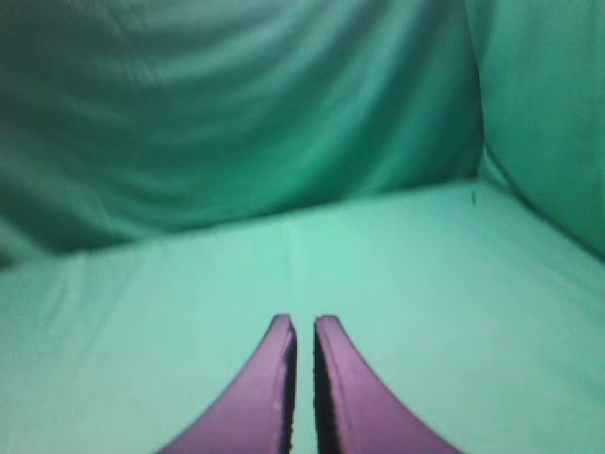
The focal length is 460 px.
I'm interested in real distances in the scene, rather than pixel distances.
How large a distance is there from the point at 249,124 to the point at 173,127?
11.6cm

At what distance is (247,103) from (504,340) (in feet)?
1.522

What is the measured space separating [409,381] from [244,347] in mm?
172

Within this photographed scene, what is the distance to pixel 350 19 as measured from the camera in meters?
0.619

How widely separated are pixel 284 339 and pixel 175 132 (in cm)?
66.0

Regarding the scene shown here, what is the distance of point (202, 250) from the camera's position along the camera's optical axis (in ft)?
2.303

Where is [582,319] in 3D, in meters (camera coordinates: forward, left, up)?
(0.406, -0.241, -0.095)

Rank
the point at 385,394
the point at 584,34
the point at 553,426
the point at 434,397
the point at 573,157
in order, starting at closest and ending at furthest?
the point at 385,394 < the point at 553,426 < the point at 434,397 < the point at 584,34 < the point at 573,157

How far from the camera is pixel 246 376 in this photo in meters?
0.085

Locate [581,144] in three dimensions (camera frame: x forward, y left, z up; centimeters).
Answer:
(45.8, -27.1, 6.5)

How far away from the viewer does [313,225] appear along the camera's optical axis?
0.691 meters

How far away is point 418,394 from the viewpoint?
0.375 m

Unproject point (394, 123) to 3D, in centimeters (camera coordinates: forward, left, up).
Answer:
(69.2, -13.4, 12.9)

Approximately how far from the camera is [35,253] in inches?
31.68

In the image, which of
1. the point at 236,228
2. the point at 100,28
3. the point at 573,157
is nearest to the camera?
the point at 573,157

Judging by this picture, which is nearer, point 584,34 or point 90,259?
point 584,34

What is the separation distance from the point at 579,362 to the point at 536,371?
3.4cm

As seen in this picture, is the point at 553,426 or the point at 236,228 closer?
the point at 553,426

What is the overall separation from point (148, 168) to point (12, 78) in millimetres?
220

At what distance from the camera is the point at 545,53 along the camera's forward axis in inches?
18.79

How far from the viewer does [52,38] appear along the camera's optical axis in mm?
635

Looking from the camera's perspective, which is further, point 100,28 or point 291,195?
point 291,195

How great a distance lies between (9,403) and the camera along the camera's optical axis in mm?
473
